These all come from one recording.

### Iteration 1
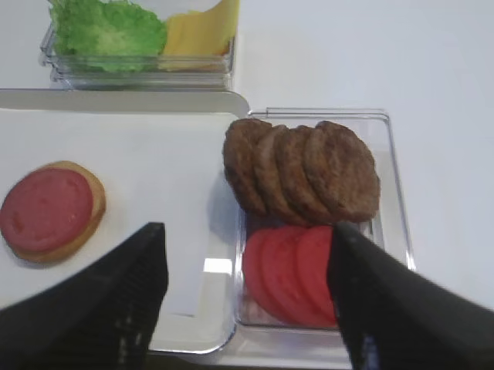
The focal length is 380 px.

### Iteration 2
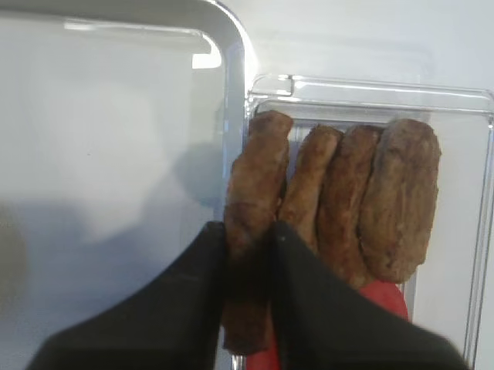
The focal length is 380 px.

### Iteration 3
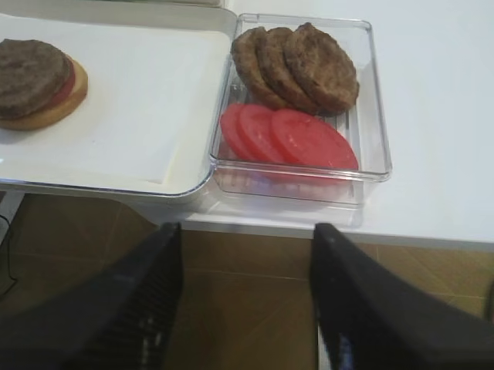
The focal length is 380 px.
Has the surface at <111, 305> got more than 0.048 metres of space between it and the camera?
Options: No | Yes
Yes
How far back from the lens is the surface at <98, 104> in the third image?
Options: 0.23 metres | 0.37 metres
0.37 metres
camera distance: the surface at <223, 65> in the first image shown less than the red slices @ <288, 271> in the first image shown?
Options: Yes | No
No
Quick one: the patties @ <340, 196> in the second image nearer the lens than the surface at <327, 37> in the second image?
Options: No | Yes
Yes
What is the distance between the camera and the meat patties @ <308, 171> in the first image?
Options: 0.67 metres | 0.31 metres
0.31 metres
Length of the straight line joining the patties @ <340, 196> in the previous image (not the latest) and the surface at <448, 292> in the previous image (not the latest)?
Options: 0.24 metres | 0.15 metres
0.15 metres
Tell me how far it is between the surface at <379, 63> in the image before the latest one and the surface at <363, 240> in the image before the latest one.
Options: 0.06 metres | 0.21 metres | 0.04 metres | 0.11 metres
0.11 metres
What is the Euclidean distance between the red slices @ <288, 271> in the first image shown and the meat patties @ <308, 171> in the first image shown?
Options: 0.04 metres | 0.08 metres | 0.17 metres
0.08 metres
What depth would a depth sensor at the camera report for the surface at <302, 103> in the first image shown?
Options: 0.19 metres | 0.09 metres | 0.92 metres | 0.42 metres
0.42 metres
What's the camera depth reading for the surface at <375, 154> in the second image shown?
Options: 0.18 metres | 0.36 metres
0.18 metres
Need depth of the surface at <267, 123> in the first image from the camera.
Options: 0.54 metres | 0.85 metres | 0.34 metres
0.34 metres
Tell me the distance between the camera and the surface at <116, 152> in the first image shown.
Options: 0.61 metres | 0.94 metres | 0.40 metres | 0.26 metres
0.40 metres
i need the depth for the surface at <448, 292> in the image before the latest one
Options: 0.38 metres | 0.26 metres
0.26 metres
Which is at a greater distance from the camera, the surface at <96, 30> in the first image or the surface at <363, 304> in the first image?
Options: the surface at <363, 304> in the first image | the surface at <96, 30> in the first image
the surface at <96, 30> in the first image
